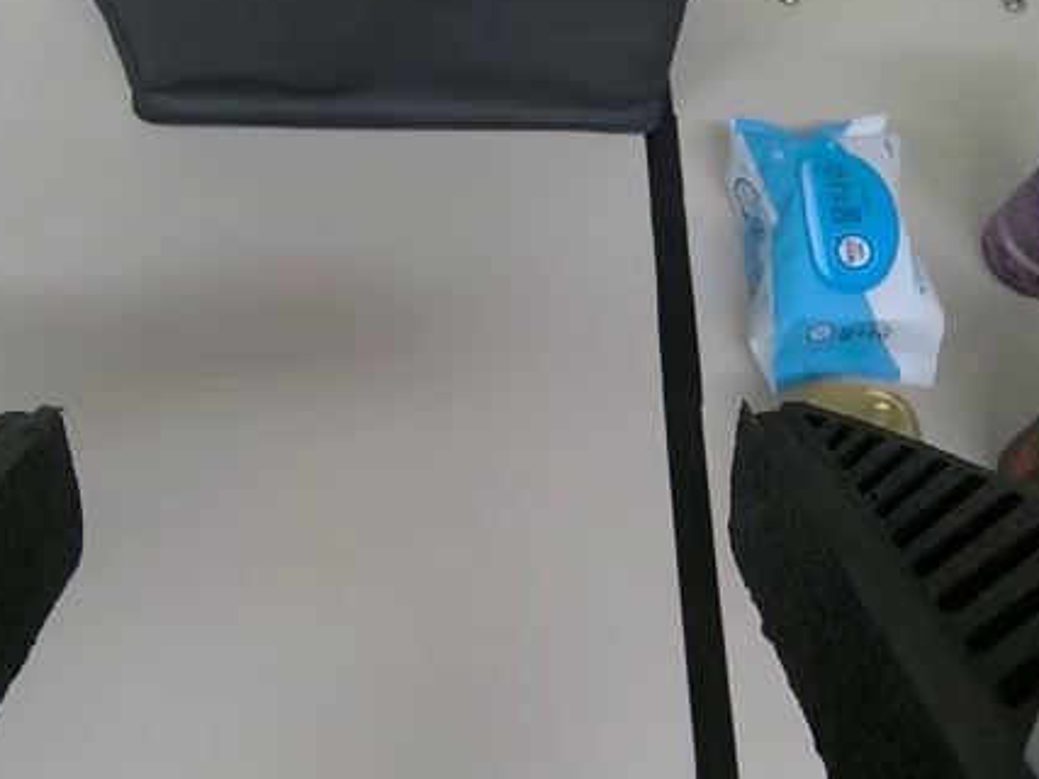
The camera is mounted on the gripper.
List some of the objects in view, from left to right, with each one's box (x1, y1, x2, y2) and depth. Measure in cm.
1. blue wet wipes pack: [728, 117, 944, 390], 44.5 cm
2. gold tin can: [801, 382, 922, 441], 42.6 cm

